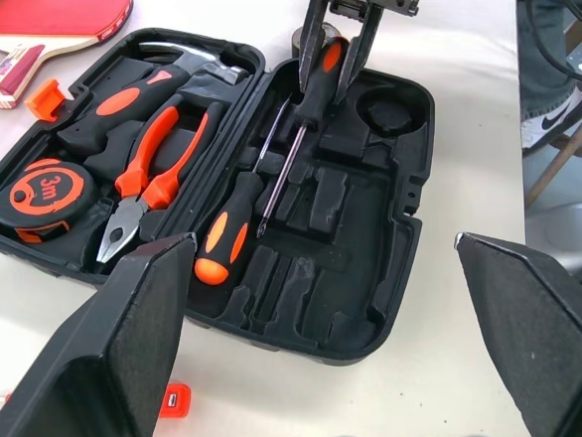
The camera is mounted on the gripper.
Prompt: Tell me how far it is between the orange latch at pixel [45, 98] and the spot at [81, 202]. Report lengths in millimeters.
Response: I get 102mm.

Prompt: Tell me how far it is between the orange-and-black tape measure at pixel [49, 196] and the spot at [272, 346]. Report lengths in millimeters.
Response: I get 171mm.

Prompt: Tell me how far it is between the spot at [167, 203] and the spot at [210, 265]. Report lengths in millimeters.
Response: I get 55mm.

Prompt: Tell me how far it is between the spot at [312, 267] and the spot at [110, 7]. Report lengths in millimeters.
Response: I get 365mm.

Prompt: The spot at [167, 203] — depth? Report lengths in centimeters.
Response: Around 24.9cm.

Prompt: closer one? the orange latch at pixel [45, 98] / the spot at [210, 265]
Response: The closer one is the spot at [210, 265].

